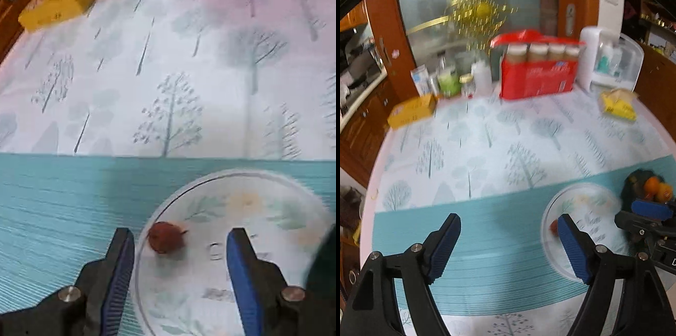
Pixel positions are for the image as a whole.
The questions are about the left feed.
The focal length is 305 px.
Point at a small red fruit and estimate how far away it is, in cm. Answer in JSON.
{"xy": [165, 238], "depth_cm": 26.1}
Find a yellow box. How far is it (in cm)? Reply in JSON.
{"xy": [59, 6], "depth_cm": 55.0}
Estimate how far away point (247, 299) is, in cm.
8.5
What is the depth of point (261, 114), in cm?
32.4
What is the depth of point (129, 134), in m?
0.363
